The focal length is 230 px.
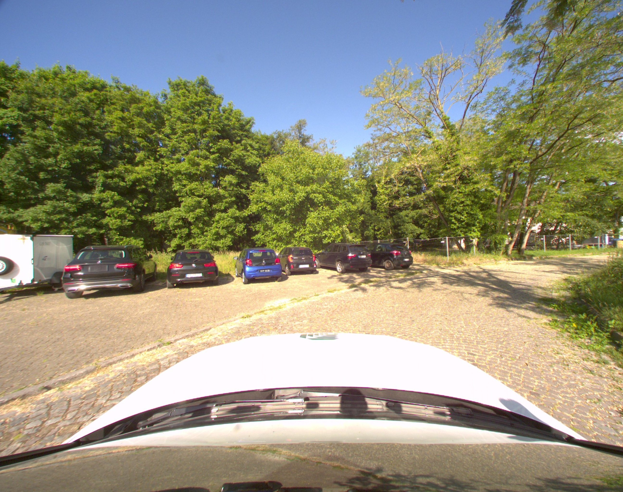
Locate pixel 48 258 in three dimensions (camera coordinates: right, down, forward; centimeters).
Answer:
(-944, 48, 825)

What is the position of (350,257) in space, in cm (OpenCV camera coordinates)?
(187, 70, 1250)

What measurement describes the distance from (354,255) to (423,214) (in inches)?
1102

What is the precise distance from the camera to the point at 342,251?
13038mm

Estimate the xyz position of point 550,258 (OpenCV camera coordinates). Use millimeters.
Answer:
(19178, 1145, 19099)

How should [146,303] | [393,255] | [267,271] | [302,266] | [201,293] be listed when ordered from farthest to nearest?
[393,255]
[302,266]
[267,271]
[201,293]
[146,303]

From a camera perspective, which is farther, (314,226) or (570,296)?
(314,226)

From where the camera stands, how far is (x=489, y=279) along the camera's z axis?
975cm

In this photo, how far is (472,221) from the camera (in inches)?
707

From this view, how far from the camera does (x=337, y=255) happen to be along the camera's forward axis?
13.2 meters

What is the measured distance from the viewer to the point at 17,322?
4964 mm

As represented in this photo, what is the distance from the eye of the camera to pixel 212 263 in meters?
9.02

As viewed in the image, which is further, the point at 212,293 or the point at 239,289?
the point at 239,289

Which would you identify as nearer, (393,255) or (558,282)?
(558,282)

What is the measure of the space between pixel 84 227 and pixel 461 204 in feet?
89.6

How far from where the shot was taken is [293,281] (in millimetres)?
10029

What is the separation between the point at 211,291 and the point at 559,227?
34.5 meters

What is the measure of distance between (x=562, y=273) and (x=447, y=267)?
17.2 feet

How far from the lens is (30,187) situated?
15372 mm

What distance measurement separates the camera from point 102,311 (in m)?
5.69

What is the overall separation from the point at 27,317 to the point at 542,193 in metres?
29.8

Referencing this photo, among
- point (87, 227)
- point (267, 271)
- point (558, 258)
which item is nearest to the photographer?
point (267, 271)

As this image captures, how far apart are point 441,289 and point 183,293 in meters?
8.65
